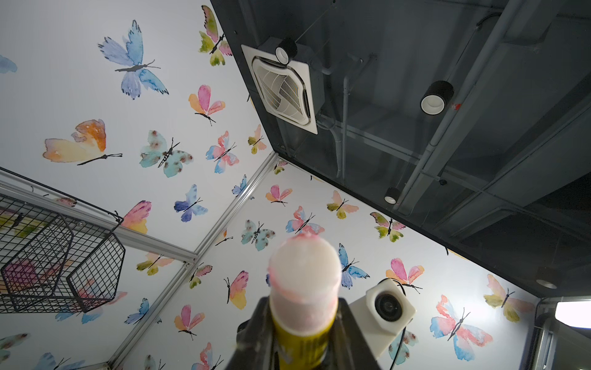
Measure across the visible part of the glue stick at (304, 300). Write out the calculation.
Real size ≈ 2.3 cm
Endpoints: (269, 302), (337, 300)
Size in the image = √((337 - 269)² + (302 - 300)²) = 68 px
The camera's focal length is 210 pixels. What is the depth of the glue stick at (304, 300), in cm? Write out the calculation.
Distance from the camera = focal length · real size / size in the image = 210 · 2.3 / 68 = 7.1 cm
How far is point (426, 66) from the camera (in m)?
1.937
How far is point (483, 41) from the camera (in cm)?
158.2
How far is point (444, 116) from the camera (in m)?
1.630
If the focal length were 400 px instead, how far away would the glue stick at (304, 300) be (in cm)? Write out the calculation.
Distance from the camera = focal length · real size / size in the image = 400 · 2.3 / 68 = 13.5 cm
